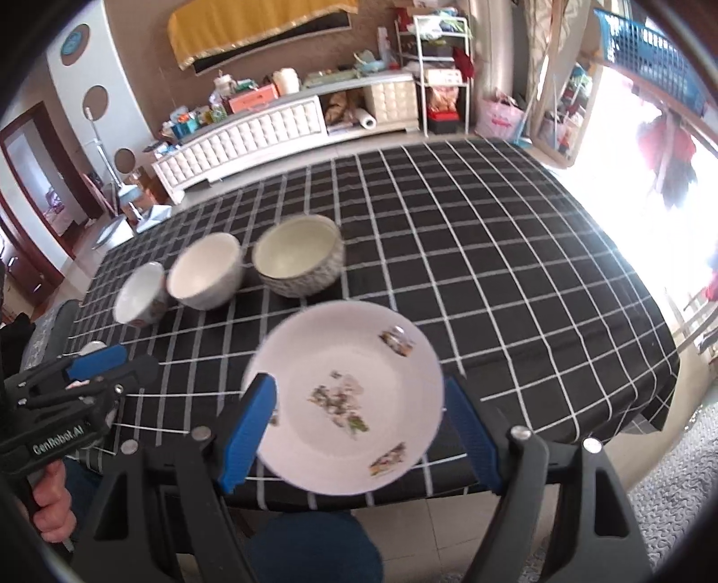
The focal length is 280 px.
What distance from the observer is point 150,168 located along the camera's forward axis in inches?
57.60

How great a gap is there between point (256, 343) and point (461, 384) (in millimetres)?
258

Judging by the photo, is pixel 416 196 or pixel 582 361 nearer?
pixel 582 361

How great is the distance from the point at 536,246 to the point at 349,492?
365 millimetres

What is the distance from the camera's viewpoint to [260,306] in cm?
32.9

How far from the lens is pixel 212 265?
35.6 centimetres

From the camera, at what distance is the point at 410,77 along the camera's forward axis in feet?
3.936

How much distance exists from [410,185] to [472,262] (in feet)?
0.624

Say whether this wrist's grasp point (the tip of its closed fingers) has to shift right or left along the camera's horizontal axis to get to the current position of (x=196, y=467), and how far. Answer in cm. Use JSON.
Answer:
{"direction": "left", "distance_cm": 4.6}

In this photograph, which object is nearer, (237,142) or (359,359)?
(359,359)

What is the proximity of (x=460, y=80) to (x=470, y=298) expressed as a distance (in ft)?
5.426

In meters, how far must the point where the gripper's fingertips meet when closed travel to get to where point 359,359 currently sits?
0.134

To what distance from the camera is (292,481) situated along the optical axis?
7.11 inches

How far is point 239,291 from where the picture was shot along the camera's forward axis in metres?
0.350

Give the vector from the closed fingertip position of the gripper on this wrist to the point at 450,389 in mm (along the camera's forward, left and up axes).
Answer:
(-29, -34, 3)

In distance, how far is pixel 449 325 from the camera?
0.275m

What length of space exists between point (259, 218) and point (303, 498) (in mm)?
424

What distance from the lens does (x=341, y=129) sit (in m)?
1.460

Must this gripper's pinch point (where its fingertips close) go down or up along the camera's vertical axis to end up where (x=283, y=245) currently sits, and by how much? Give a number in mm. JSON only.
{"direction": "up", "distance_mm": 111}

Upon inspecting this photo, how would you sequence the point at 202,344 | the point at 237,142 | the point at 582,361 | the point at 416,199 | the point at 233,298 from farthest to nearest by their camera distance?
the point at 237,142 > the point at 416,199 > the point at 233,298 > the point at 202,344 > the point at 582,361

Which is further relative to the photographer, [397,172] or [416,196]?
[397,172]

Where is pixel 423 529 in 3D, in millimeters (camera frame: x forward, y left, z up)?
(509, -160, -569)

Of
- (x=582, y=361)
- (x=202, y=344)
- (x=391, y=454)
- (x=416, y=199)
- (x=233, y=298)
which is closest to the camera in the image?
(x=391, y=454)

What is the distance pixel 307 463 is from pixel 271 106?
1669mm

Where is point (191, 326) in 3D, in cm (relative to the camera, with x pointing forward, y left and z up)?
(32.9, 23.2, -3.1)

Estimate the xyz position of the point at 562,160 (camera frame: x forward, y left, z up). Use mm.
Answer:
(1217, -1286, 915)

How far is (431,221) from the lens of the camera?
14.45 inches
